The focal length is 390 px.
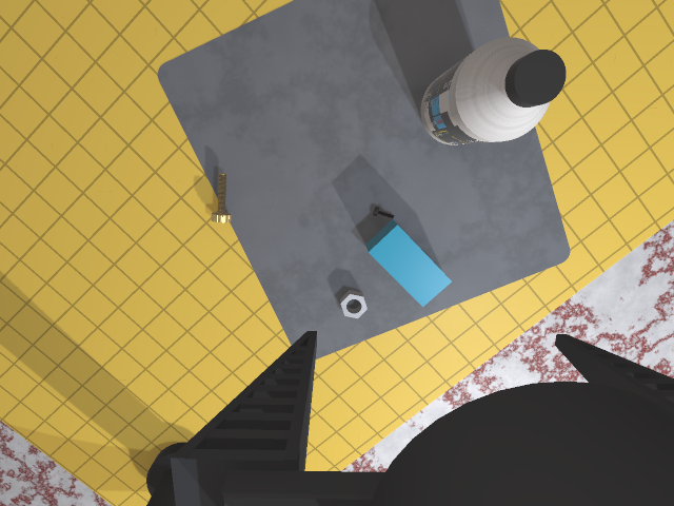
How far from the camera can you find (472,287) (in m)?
0.43

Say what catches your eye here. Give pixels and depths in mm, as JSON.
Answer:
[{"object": "bottle", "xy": [493, 93], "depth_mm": 250}, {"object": "block", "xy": [408, 263], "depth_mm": 385}, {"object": "bolt", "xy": [381, 213], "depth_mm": 400}, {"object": "nut", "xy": [356, 311], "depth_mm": 423}]

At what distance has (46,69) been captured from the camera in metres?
0.37

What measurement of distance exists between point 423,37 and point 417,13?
0.070ft

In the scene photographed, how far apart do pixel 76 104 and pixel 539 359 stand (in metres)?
1.43

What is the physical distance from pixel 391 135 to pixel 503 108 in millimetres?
148

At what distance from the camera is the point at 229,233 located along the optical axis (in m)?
0.41

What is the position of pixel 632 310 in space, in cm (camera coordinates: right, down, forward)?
(97.5, 19.0, 128.5)

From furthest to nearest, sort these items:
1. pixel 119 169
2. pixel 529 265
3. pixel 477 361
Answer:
pixel 477 361
pixel 529 265
pixel 119 169

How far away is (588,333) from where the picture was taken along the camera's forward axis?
130.4 cm

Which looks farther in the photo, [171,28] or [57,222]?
[57,222]

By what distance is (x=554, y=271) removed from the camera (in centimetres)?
42.4

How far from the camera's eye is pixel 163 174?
395 millimetres

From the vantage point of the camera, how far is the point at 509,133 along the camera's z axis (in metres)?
0.27

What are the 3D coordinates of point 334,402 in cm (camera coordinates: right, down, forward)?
(-0.3, 17.7, 46.2)

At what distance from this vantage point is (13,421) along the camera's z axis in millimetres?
464

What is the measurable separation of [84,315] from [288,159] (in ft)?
0.94
